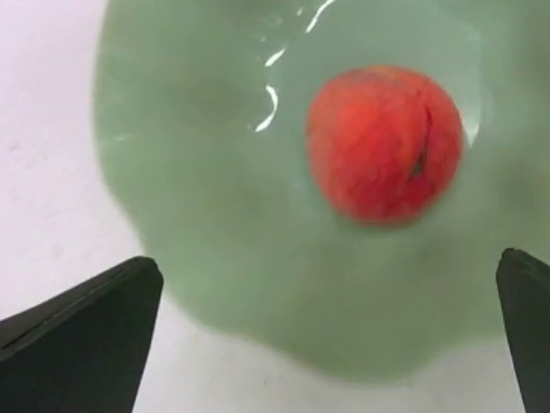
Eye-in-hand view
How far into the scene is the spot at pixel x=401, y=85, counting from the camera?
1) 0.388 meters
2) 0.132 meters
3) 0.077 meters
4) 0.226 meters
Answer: 4
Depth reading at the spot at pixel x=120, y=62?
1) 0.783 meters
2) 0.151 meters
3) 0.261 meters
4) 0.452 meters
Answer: 3
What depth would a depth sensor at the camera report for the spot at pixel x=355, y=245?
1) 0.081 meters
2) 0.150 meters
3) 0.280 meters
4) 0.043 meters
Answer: 3
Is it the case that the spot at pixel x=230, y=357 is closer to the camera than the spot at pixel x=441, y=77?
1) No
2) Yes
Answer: 1
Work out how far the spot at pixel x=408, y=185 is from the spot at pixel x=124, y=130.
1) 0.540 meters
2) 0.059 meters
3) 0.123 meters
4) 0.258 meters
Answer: 3
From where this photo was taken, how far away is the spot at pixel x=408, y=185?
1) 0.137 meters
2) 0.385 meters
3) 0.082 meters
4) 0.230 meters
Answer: 4
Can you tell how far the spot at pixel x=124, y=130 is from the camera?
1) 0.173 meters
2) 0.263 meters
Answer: 2
